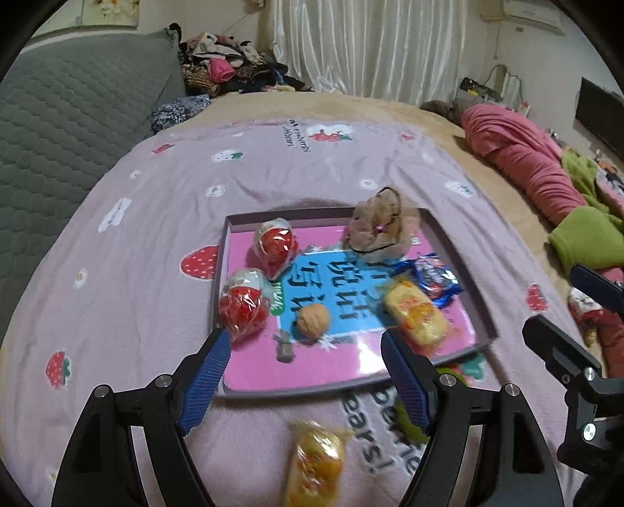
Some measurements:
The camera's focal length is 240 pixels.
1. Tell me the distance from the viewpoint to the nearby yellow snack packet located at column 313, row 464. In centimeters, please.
13.9 cm
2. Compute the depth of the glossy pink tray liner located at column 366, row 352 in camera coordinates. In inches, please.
9.0 in
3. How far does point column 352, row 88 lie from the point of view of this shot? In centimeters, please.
189.1 cm
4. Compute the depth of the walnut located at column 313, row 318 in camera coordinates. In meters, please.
0.223 m
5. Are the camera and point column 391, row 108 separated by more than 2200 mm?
No
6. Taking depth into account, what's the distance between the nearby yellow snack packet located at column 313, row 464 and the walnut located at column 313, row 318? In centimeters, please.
13.4 cm
